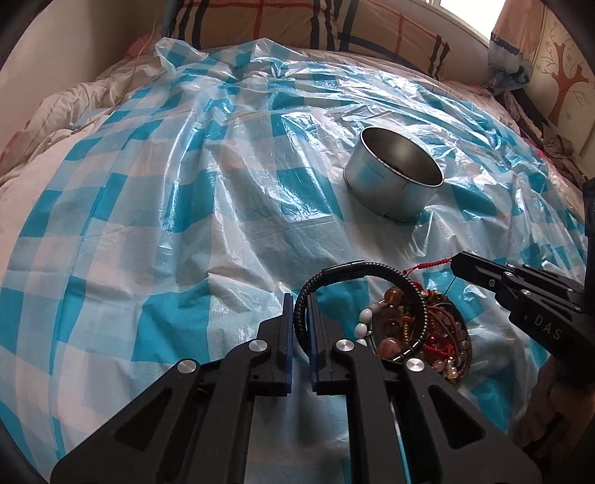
Operator: Between the point at x=299, y=199 and the point at x=392, y=91, how much farther out is the latter? A rough figure will do.
Robot: About 29 cm.
Operator: Could you estimate how far the point at x=321, y=332 is from the camera? A rough figure will do.
Robot: About 9 cm.
Operator: camera to the point at x=195, y=283 distance pls
A rough figure will do.
Robot: About 14 cm.
Operator: Estimate the true distance between the point at x=299, y=199 and the point at x=385, y=259. A rough figure will do.
Robot: About 9 cm.
